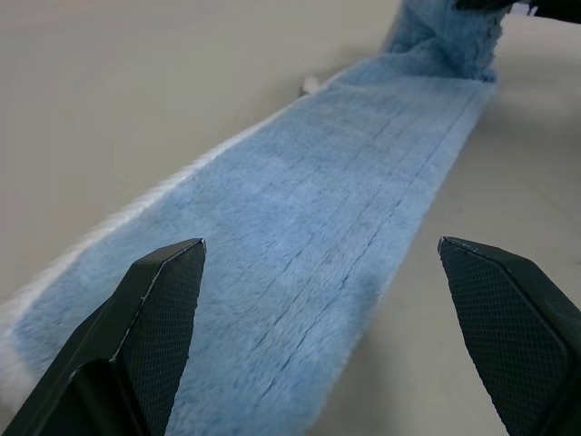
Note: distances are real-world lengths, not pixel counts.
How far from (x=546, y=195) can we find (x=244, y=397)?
0.182 meters

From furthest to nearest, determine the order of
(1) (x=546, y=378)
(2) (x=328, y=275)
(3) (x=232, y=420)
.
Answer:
(2) (x=328, y=275) → (3) (x=232, y=420) → (1) (x=546, y=378)

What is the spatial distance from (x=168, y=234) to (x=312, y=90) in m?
0.156

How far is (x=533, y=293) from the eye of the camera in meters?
0.067

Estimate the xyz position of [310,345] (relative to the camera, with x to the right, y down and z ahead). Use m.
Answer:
(0.006, 0.039, 0.111)

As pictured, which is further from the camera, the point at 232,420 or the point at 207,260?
the point at 207,260

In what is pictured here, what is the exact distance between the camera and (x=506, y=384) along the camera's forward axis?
71mm

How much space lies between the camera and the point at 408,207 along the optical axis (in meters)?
0.163

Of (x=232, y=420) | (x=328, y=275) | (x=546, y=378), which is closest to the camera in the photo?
(x=546, y=378)

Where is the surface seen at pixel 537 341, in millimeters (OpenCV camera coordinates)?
(44, 22, 63)

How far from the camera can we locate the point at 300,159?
7.14 inches

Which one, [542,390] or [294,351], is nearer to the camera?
[542,390]

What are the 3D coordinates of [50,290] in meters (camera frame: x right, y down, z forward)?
(-0.084, 0.025, 0.124)

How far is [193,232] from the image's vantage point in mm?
144

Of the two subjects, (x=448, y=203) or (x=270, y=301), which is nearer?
(x=270, y=301)

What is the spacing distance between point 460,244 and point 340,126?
132 millimetres

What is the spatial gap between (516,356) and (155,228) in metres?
0.129

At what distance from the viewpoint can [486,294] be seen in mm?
80

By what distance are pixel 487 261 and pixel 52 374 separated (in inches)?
3.40

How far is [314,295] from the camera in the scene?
122 mm

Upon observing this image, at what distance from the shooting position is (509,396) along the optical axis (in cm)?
7.0

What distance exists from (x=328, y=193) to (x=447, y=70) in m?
0.185

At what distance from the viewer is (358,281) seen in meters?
0.129
